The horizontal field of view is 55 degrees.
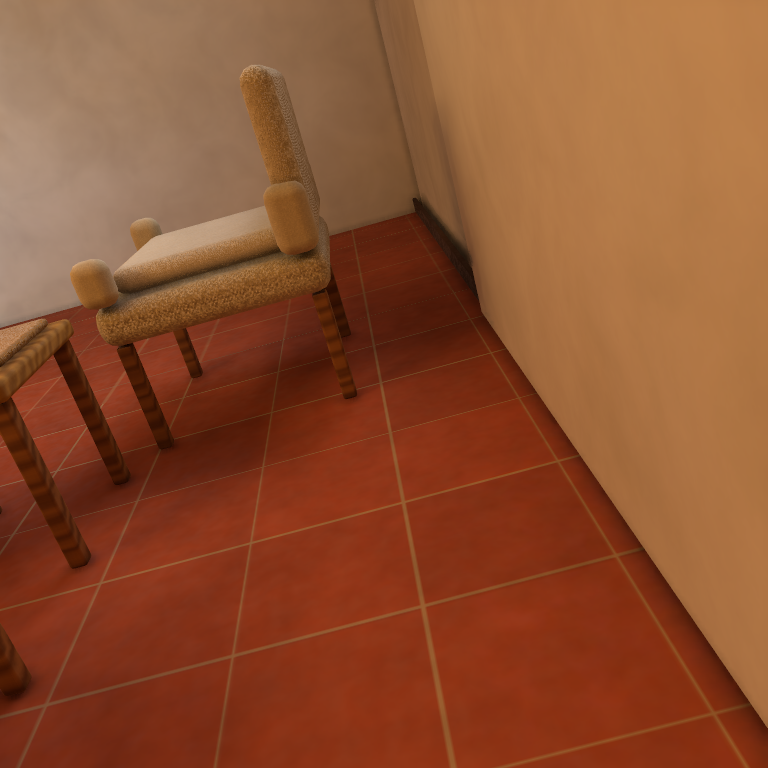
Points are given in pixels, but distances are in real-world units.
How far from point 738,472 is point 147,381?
180.3cm

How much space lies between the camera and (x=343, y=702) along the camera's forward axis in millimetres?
1180

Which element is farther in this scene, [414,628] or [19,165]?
[19,165]

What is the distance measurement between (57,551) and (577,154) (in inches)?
61.97

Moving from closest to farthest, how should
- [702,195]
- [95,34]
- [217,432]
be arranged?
1. [702,195]
2. [217,432]
3. [95,34]

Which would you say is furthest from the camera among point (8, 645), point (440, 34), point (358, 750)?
point (440, 34)

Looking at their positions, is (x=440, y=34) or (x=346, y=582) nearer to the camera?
(x=346, y=582)

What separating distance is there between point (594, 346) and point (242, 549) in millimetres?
904

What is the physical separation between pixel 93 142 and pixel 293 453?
10.809ft

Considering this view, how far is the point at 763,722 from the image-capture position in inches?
37.98

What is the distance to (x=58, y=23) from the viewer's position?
4204mm

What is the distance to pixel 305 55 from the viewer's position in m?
4.36

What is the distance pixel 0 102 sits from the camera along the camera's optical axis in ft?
14.23

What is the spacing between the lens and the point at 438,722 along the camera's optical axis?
1098 mm

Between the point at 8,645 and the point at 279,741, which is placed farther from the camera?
the point at 8,645

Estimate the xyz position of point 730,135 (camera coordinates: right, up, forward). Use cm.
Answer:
(30.1, 21.6, 63.9)

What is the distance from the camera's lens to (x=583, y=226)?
44.83 inches

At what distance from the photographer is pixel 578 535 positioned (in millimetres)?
1405

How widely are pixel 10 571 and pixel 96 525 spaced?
0.739 feet

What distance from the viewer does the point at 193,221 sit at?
4677 mm

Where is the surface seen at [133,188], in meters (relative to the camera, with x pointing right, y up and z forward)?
(-1.556, 1.215, 4.574)

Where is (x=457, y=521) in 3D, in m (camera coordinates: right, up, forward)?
(0.155, -0.289, 1.548)

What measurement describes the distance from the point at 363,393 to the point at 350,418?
0.534ft
